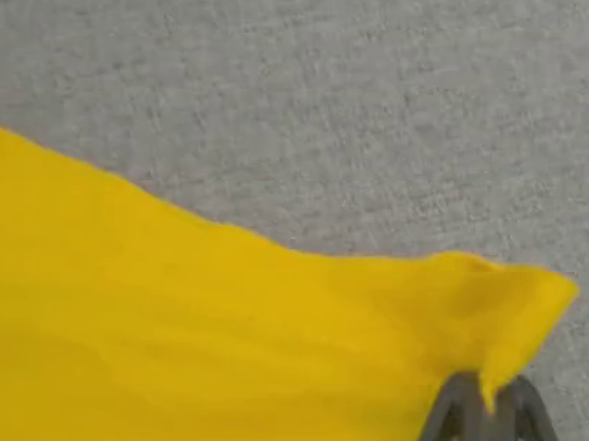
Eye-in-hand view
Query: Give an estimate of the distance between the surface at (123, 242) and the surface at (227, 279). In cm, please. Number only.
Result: 2.0
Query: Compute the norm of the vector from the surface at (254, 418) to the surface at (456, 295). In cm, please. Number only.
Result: 4.2
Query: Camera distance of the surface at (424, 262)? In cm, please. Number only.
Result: 12.9
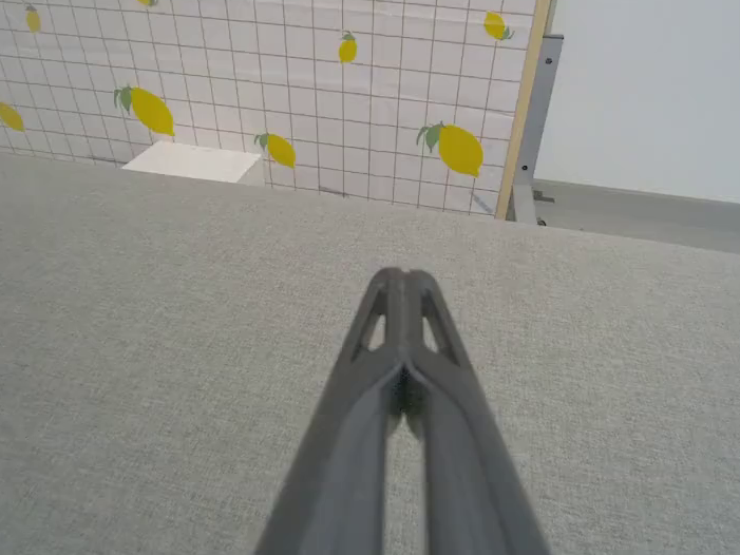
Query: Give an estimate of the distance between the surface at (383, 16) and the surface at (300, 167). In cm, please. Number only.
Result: 32.2
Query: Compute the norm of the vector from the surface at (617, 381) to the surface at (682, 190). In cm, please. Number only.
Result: 93.1
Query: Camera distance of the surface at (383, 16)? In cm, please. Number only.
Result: 78.5
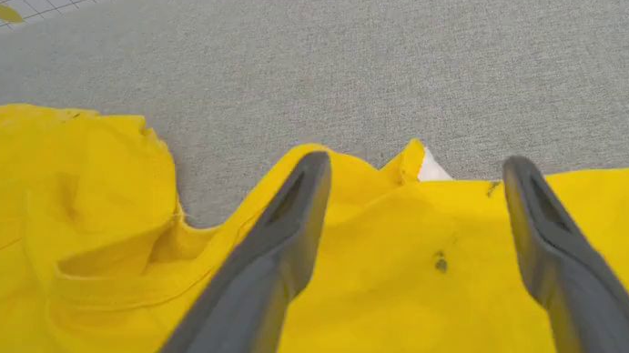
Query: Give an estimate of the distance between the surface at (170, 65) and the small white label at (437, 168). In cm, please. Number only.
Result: 21.2
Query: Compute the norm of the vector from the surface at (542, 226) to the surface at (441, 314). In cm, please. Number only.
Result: 8.5
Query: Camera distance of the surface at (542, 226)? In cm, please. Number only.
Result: 8.2
